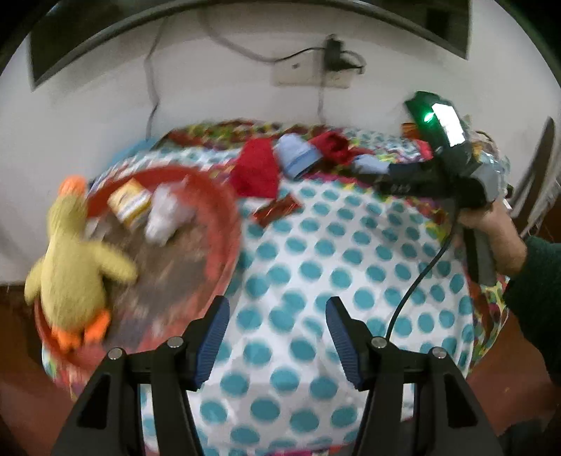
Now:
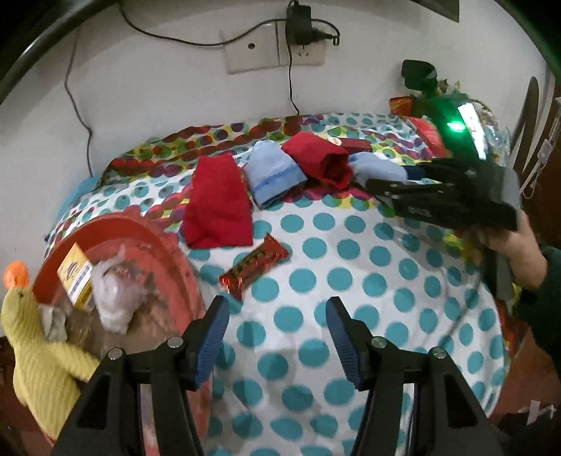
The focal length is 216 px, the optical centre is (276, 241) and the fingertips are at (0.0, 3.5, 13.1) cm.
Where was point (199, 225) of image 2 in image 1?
[242, 179]
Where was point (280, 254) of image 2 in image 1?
[297, 205]
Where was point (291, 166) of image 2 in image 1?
[311, 149]
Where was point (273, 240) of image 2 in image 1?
[293, 198]
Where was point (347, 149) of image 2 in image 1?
[355, 152]
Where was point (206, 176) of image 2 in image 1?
[251, 149]
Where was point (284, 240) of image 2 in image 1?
[301, 200]
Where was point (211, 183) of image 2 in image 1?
[254, 155]
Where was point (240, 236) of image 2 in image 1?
[270, 192]
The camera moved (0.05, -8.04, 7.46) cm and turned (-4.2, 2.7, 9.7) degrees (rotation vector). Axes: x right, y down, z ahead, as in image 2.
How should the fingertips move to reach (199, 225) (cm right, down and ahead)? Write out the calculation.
Same point in image 1: (242, 179)
Lens distortion: small
Corrected for the turn = (242, 179) rotated by (4.2, -2.7, -9.7) degrees = (219, 169)
Shift in y = 169 - 225 = -56 px
Pixels from centre = 169 - 241 = -72 px
Depth = (focal length * move down - pixels from centre * move ahead) / shift = (216 * (-8.04) - (-72) * 7.46) / (-56) = (-1736.64 - (-537.12)) / (-56) = -1199.52 / (-56) = 21.4 cm
Right of the camera ≈ -8.1 cm
Down from the camera ≈ -1.7 cm
From the fingertips = (right, down, depth) - fingertips = (-8.1, -1.7, 21.4) - (0.0, 3.5, 13.1) = (-8.1, -5.2, 8.3) cm
Between the fingers? no
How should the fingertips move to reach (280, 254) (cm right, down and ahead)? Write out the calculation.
Same point in image 1: (297, 205)
Lens distortion: small
Corrected for the turn = (297, 205) rotated by (4.2, -2.7, -9.7) degrees = (279, 186)
Shift in y = 186 - 254 = -68 px
Pixels from centre = 186 - 241 = -55 px
Depth = (focal length * move down - pixels from centre * move ahead) / shift = (216 * (-8.04) - (-55) * 7.46) / (-68) = (-1736.64 - (-410.3)) / (-68) = -1326.34 / (-68) = 19.5 cm
Right of the camera = (x - centre x) * depth / focal length = (280 - 276) * 19.5 / 216 = 0.4 cm
Down from the camera = (y - centre y) * depth / focal length = (254 - 241) * 19.5 / 216 = 1.2 cm
From the fingertips = (right, down, depth) - fingertips = (0.4, 1.2, 19.5) - (0.0, 3.5, 13.1) = (0.4, -2.3, 6.4) cm
Between the fingers? no
